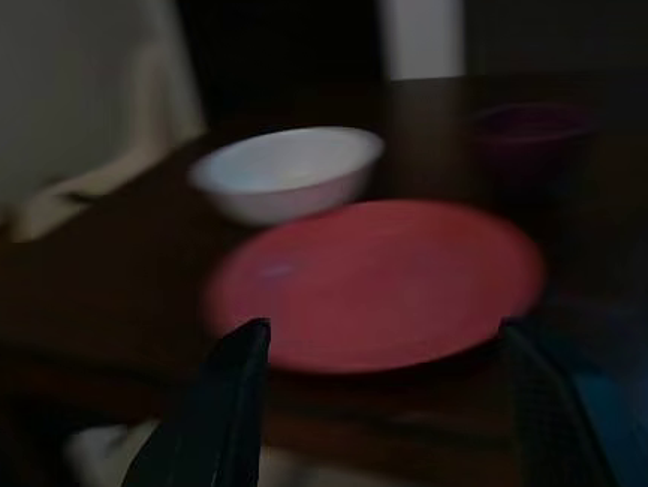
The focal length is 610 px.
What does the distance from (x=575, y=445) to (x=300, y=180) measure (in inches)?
20.51

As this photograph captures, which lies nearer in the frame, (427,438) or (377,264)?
(427,438)

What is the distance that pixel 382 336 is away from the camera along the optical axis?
1.153 ft

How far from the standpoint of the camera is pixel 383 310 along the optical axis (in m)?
0.377

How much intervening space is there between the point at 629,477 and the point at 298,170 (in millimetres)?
538

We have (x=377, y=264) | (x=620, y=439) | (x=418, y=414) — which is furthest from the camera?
(x=377, y=264)

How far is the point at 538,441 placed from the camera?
0.288ft

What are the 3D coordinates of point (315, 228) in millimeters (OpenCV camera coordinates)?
(-7, -12, 478)

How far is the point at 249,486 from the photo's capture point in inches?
3.24

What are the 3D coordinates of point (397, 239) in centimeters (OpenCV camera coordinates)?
(5.5, -0.3, 45.4)

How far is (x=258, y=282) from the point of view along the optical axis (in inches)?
16.47

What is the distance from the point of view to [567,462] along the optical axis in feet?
0.255

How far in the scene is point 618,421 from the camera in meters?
0.076

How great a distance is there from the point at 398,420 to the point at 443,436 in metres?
0.023

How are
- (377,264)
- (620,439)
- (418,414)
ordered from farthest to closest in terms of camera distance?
(377,264) > (418,414) > (620,439)

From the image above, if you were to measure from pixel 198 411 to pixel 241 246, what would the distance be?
1.345 ft

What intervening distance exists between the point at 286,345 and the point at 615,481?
286mm

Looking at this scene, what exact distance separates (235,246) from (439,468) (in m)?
0.251

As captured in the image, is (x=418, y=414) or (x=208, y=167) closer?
(x=418, y=414)

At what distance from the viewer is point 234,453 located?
0.074 m

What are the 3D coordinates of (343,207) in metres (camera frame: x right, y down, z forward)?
(0.016, -0.029, 0.497)

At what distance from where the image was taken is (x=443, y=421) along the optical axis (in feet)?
0.943

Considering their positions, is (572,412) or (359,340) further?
(359,340)
